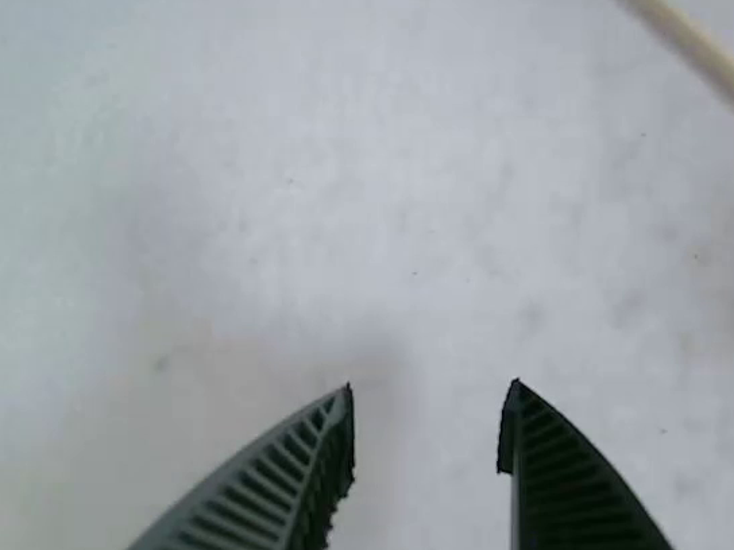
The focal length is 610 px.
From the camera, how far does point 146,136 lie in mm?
221

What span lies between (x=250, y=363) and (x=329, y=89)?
0.096 meters

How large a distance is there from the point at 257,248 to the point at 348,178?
0.037 metres

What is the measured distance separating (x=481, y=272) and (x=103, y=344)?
4.83 inches

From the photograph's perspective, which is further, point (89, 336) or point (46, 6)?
point (46, 6)

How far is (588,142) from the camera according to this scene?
0.610 feet

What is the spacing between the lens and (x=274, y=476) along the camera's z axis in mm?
99

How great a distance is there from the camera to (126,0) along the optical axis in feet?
0.792

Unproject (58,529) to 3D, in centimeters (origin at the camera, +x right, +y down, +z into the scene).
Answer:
(-9.2, 7.6, 18.5)

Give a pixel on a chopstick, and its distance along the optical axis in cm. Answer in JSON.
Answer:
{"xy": [718, 68], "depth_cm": 18.4}

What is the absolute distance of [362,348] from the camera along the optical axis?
0.182 metres

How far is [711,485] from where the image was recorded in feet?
0.498

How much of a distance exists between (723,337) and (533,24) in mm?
115

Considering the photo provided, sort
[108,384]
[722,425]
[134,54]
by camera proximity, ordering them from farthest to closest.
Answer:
[134,54]
[108,384]
[722,425]

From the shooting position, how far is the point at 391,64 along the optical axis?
0.208 m

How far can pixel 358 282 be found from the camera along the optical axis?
18.8cm

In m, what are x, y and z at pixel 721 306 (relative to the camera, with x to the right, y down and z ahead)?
(0.097, 0.009, 0.164)

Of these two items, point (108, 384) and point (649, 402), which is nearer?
point (649, 402)
